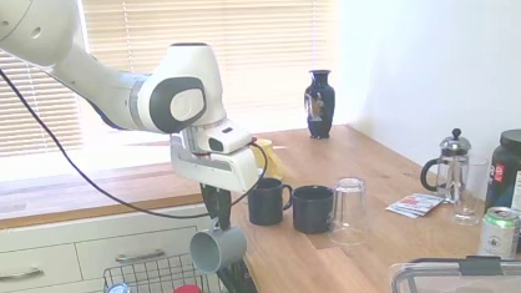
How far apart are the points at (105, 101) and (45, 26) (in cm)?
22.9
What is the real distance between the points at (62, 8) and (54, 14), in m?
0.015
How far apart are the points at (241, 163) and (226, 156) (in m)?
0.028
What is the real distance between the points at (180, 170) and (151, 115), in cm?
22.2
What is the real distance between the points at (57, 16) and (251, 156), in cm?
38.0
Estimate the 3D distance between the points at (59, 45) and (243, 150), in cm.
34.6
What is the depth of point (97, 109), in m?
0.816
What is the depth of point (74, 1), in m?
0.604
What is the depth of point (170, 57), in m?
0.781
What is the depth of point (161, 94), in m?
0.736
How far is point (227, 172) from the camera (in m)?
0.861
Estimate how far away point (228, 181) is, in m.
0.868
